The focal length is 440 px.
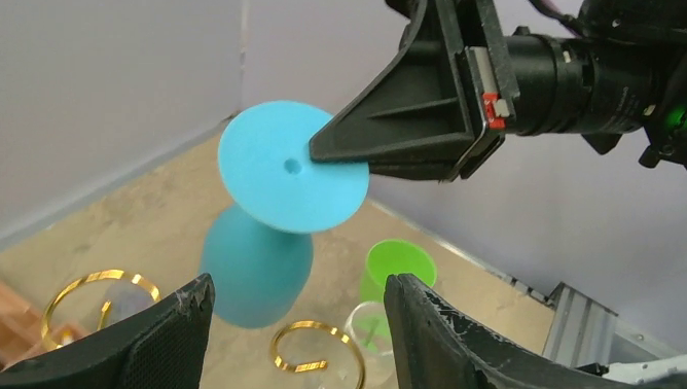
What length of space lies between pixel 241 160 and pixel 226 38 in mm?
726

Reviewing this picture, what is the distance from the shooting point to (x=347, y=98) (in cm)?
82.6

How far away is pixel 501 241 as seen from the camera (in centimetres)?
78.8

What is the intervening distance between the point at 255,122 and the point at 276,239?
0.084 meters

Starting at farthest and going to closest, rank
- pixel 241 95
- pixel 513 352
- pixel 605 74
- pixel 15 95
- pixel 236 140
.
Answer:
pixel 241 95
pixel 15 95
pixel 605 74
pixel 236 140
pixel 513 352

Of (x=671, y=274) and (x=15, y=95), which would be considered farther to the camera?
(x=671, y=274)

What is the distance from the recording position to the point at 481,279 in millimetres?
751

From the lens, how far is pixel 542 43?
249mm

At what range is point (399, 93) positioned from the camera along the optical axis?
0.241m

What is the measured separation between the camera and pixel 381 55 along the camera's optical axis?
2.445 ft

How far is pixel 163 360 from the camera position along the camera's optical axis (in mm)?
99

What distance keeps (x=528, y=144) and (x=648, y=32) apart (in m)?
0.467

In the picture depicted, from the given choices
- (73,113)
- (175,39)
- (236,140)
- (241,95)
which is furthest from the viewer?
(241,95)

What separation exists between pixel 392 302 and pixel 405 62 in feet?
0.485

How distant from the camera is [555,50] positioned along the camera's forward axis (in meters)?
0.244

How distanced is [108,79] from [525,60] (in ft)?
2.066

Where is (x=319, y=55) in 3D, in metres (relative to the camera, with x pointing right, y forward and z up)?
(-0.045, 0.813, 0.254)

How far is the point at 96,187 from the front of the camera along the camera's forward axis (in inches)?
28.54

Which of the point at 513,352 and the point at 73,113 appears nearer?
the point at 513,352

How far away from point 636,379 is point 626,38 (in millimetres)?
360

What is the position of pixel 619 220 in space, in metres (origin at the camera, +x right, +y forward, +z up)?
(0.408, 0.656, -0.039)

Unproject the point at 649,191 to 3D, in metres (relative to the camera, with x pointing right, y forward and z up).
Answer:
(0.422, 0.614, 0.003)
